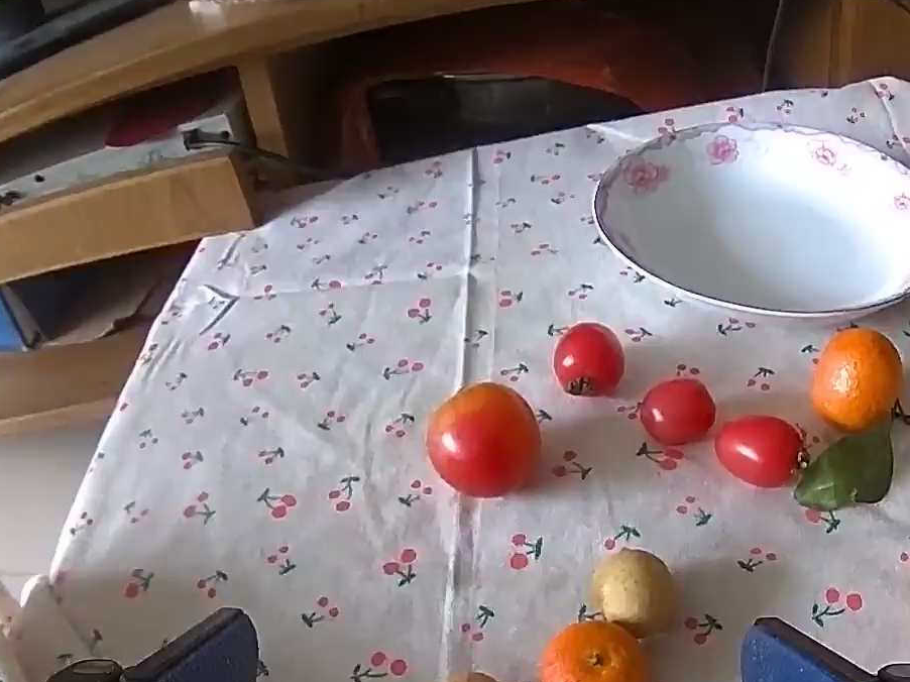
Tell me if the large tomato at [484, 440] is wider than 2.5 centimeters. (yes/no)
Yes

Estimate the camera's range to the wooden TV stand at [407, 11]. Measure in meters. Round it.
It's 0.42 meters away.

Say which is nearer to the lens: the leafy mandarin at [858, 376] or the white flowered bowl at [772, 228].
The leafy mandarin is closest.

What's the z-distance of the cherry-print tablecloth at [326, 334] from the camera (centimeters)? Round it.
It's about 38 centimeters away.

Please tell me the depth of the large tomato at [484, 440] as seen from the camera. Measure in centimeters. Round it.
Approximately 27 centimeters.

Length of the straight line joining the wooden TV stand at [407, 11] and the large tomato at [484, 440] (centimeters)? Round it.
I'd say 31 centimeters.

